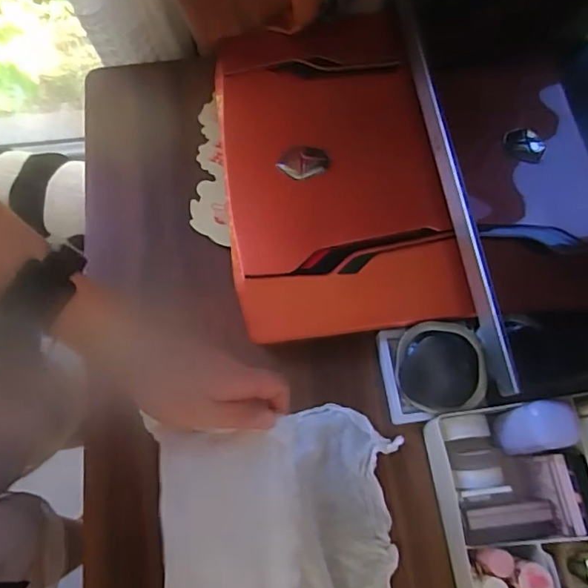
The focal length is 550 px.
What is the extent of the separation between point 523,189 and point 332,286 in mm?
291

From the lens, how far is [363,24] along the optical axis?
25.62 inches

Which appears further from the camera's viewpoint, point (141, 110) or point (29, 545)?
point (141, 110)

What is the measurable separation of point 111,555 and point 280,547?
22.7 cm

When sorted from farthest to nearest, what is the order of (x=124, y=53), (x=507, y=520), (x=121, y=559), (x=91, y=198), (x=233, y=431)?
(x=124, y=53), (x=91, y=198), (x=121, y=559), (x=507, y=520), (x=233, y=431)

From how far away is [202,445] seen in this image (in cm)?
40.7

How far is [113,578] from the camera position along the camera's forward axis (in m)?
0.521

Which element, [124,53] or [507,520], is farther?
[124,53]

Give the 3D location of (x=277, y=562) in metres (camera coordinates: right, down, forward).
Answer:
(-0.012, 0.180, 0.387)

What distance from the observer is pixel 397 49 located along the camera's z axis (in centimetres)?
66.3

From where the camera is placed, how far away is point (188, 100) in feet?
2.151

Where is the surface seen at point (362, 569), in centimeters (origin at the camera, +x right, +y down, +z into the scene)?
(6.0, 24.4, 51.7)

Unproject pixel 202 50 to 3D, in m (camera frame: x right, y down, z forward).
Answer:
(-0.116, -0.309, 0.663)

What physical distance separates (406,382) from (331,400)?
3.47 inches

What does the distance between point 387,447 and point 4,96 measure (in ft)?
5.347

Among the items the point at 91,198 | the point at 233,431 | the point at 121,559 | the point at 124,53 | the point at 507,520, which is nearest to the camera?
the point at 233,431

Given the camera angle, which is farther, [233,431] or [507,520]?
[507,520]

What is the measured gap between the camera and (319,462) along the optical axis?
21.30 inches

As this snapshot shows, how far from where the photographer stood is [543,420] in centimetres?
46.1

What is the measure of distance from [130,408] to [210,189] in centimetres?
25.6

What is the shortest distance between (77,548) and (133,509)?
59.2 centimetres

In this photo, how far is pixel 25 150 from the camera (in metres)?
1.238

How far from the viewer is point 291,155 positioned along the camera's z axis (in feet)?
1.987
